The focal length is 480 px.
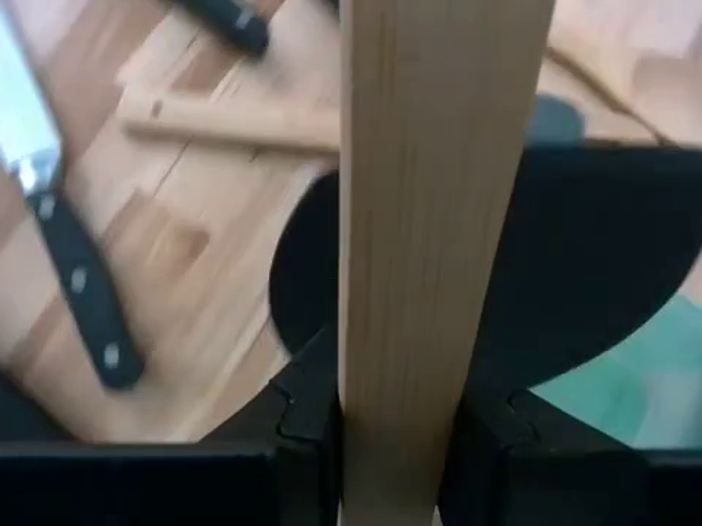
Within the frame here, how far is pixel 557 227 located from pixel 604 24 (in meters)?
0.262

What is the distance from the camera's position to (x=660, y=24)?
1.108 ft

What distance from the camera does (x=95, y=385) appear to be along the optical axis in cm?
21.0

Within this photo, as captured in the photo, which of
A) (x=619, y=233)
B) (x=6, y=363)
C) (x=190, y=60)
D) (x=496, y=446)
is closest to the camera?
(x=496, y=446)

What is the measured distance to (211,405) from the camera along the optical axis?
0.726ft

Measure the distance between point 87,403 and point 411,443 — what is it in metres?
0.191

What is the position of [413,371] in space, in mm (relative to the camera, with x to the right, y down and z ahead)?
(8, 15, 65)

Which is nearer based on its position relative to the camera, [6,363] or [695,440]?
[6,363]

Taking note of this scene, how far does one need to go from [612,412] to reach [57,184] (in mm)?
309

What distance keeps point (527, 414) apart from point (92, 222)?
0.219 meters

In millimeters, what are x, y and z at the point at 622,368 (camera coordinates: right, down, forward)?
(153, 60, 271)

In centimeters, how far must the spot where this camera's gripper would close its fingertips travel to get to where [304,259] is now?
5.1

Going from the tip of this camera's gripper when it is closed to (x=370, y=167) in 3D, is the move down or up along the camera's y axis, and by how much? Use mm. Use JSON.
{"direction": "up", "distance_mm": 30}

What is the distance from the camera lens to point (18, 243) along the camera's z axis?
0.695 ft

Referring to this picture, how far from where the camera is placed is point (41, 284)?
0.211 meters

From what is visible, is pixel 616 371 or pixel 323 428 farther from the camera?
pixel 616 371

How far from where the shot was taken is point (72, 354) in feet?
0.688

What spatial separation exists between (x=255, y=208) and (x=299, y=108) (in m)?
0.060

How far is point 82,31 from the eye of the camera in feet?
0.774

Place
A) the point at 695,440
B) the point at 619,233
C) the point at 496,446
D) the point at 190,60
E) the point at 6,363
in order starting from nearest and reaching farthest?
the point at 496,446, the point at 619,233, the point at 6,363, the point at 190,60, the point at 695,440

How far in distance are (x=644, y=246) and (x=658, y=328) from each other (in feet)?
0.560

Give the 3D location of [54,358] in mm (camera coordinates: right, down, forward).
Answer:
(-135, 43, 208)

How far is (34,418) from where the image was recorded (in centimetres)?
18.8

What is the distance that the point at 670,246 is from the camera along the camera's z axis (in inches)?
5.91

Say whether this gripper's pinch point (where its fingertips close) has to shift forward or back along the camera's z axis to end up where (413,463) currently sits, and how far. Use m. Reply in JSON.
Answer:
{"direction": "back", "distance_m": 0.036}

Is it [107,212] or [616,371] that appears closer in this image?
[107,212]

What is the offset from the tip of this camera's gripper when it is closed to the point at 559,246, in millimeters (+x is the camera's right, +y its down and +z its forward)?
(56, -25, 32)
